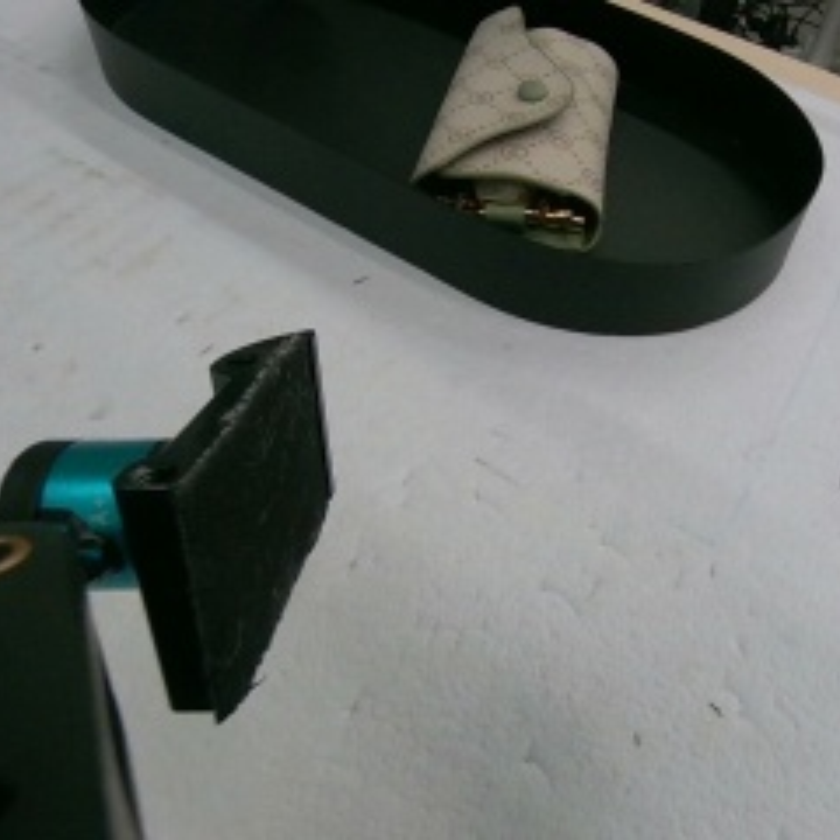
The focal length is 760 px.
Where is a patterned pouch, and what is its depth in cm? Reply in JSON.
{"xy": [509, 166], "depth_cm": 24.1}
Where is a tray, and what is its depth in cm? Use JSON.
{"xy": [295, 82], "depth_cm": 30.5}
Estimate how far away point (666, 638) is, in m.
0.176
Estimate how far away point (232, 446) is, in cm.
7.9
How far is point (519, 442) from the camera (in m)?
0.207
